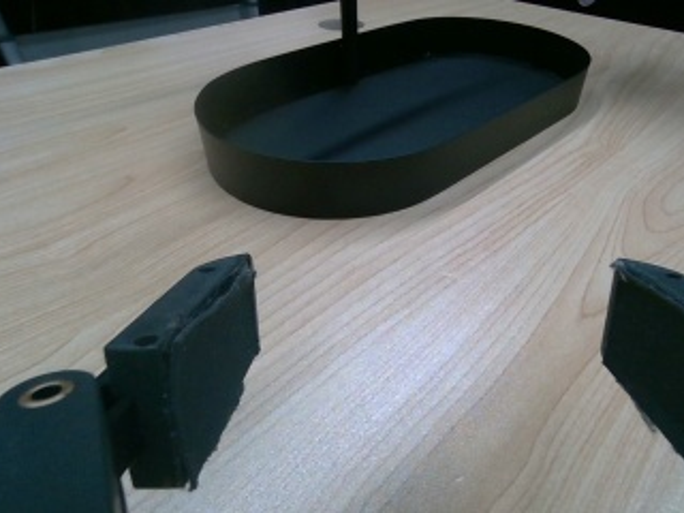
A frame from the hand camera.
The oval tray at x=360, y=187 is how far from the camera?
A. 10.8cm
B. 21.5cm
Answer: B
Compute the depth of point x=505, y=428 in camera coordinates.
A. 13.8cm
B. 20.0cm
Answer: A
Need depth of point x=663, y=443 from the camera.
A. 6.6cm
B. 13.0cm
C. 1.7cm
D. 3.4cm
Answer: B
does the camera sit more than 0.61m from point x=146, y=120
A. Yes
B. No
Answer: B
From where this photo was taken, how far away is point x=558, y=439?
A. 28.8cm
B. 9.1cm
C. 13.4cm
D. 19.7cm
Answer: C
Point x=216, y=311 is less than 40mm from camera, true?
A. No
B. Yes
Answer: A
